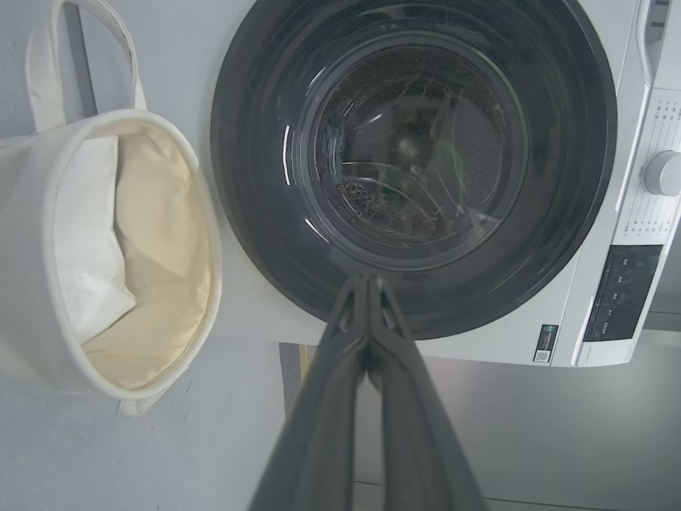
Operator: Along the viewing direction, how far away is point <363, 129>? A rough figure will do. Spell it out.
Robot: forty-seven centimetres
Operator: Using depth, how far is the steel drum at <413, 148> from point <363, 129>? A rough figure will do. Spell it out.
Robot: seven centimetres
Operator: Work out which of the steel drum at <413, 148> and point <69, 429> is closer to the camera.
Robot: the steel drum at <413, 148>
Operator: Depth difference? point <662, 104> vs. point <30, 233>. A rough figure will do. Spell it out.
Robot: ten centimetres
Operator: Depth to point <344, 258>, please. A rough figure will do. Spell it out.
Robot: fifty-one centimetres
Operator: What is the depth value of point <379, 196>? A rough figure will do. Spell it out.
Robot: forty-nine centimetres
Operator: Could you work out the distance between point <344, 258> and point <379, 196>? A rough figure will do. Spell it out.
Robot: ten centimetres
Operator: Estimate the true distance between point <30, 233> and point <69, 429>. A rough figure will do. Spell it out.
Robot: forty-eight centimetres
